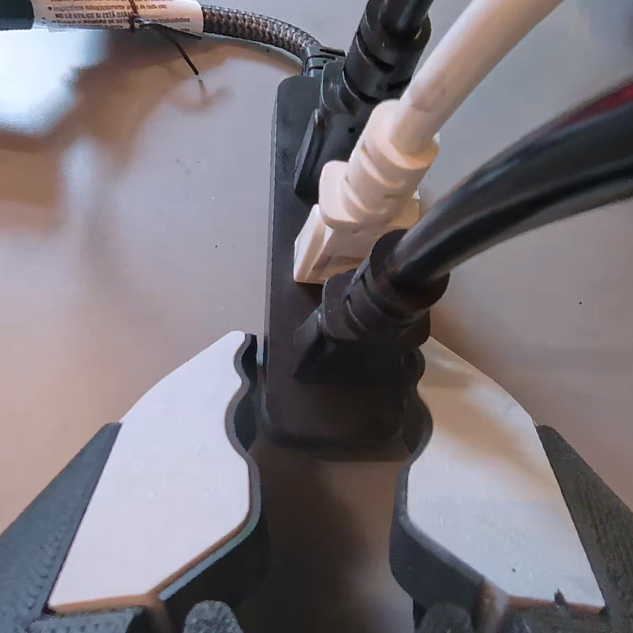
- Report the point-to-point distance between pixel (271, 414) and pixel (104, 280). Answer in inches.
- They're about 3 inches apart.
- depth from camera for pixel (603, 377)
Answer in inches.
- Somewhere near 6 inches.
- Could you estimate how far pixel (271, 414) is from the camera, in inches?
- 5 inches or so.
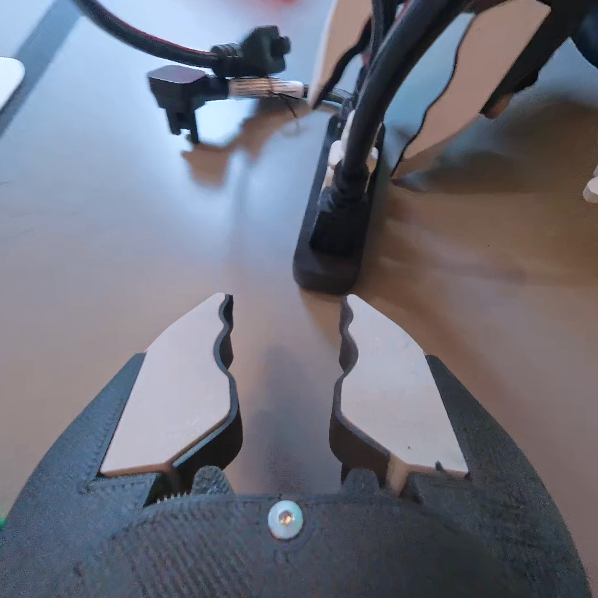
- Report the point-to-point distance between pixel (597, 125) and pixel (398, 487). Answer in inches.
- They're about 11 inches apart.
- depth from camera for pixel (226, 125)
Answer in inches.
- Somewhere near 10 inches.
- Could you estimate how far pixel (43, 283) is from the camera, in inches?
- 8 inches or so.
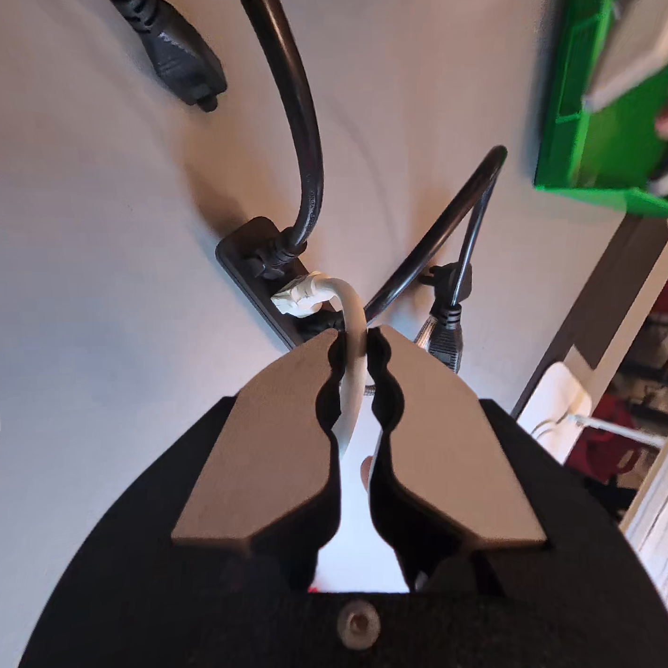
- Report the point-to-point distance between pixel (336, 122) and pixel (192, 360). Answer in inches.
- They're about 8 inches apart.
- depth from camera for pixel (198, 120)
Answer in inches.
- Somewhere near 10 inches.
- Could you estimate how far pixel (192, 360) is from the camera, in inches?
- 11 inches or so.
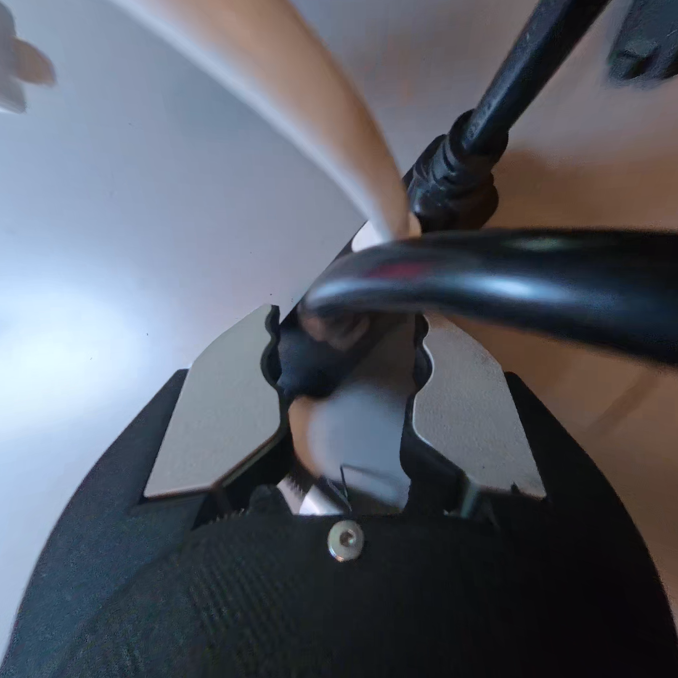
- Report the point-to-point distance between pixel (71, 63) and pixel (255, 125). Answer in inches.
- They're about 4 inches apart.
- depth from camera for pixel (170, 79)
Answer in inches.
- Somewhere near 6 inches.
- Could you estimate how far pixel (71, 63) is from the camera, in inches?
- 6 inches or so.
